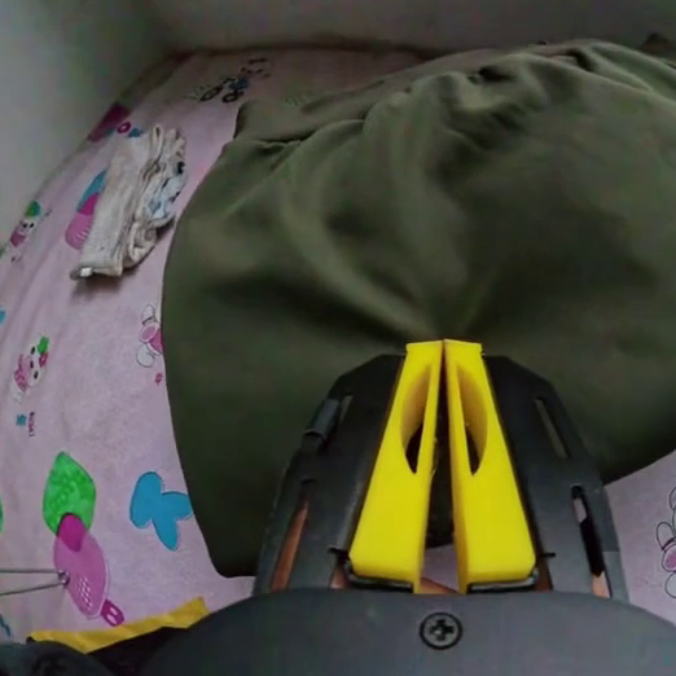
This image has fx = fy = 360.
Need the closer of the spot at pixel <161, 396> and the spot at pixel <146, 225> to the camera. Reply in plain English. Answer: For the spot at pixel <161, 396> versus the spot at pixel <146, 225>, closer to the camera is the spot at pixel <161, 396>.
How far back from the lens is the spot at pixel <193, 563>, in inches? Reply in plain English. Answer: By my estimate, the spot at pixel <193, 563> is 13.6in from the camera.
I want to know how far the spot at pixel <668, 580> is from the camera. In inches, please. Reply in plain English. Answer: The z-distance from the camera to the spot at pixel <668, 580> is 7.6in.
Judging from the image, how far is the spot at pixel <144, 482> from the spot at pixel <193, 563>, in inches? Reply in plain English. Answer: Going straight from the spot at pixel <144, 482> to the spot at pixel <193, 563> covers 4.5in.
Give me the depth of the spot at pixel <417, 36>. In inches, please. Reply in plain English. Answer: The camera is separated from the spot at pixel <417, 36> by 21.7in.
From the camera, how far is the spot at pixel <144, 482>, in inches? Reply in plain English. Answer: From where the picture was taken, the spot at pixel <144, 482> is about 15.8in away.
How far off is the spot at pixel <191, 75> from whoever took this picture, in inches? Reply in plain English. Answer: Along the camera's viewing axis, the spot at pixel <191, 75> is 31.1in out.
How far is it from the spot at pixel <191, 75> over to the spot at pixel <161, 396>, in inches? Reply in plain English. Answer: The spot at pixel <161, 396> lies at a distance from the spot at pixel <191, 75> of about 33.1in.
